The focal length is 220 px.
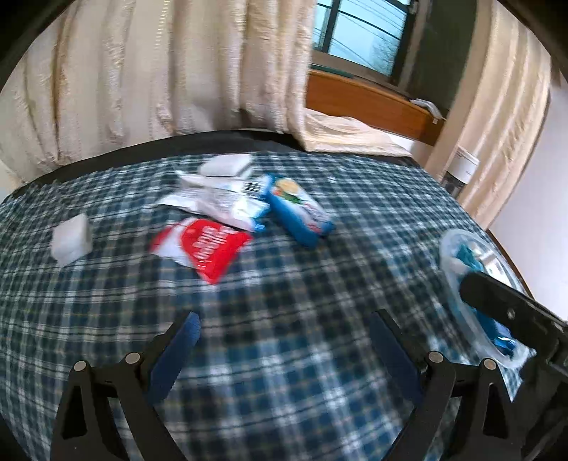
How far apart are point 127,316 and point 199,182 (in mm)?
150

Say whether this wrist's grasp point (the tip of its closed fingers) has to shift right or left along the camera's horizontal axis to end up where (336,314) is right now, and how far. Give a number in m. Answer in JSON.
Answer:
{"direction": "right", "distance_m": 0.044}

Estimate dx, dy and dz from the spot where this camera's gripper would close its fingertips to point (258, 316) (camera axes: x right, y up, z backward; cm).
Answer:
(-2.1, -1.8, -3.5)

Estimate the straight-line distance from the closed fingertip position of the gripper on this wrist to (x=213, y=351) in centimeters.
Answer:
6.6

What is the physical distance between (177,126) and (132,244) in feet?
0.950

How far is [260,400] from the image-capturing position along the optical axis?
0.122 metres

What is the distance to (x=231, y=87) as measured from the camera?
0.272 m

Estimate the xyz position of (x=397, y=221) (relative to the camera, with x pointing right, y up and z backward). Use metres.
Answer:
(0.164, 0.041, -0.290)

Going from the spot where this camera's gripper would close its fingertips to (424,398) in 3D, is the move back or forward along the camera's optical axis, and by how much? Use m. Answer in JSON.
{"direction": "back", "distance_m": 0.084}

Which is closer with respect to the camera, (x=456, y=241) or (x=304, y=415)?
(x=304, y=415)

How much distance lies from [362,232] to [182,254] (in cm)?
20.2

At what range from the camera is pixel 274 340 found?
0.154 meters

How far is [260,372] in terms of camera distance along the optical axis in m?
0.136

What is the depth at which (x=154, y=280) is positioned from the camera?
16.7 centimetres

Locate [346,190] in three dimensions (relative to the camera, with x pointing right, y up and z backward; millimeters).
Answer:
(93, 90, -320)

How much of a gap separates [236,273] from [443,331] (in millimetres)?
221

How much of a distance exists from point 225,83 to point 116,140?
252 mm

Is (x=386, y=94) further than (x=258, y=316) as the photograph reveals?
Yes

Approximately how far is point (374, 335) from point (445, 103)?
85.2cm

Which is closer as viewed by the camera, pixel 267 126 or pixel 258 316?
pixel 258 316

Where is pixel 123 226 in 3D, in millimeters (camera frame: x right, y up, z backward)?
(-187, 26, -201)

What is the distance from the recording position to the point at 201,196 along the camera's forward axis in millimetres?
202

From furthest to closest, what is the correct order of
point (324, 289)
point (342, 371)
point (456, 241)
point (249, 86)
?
point (249, 86)
point (456, 241)
point (324, 289)
point (342, 371)

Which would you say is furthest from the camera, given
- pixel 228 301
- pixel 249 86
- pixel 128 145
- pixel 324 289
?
pixel 128 145

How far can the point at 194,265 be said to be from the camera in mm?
165

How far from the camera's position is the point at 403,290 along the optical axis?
20.5 cm

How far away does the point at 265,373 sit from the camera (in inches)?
5.36
